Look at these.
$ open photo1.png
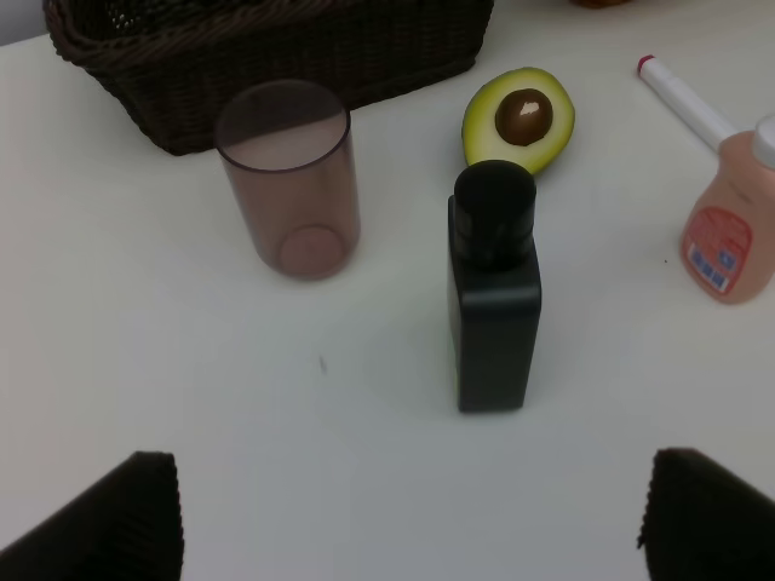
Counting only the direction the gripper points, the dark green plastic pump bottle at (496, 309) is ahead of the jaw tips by 17 cm.
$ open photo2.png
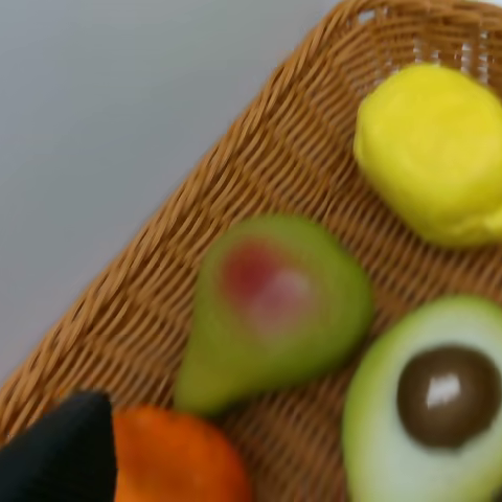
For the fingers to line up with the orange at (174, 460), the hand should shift 4 cm left.
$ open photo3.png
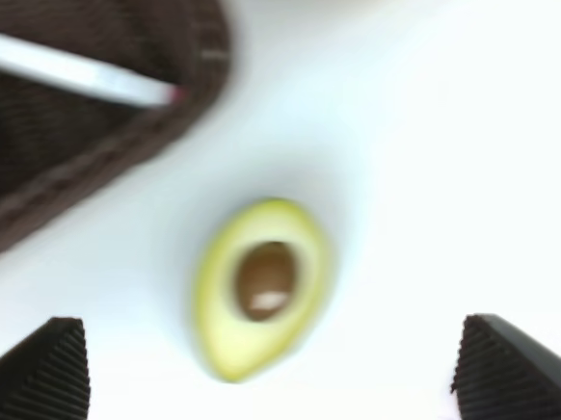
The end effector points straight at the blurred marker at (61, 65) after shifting 10 cm left and 2 cm up.
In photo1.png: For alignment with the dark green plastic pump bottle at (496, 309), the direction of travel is right.
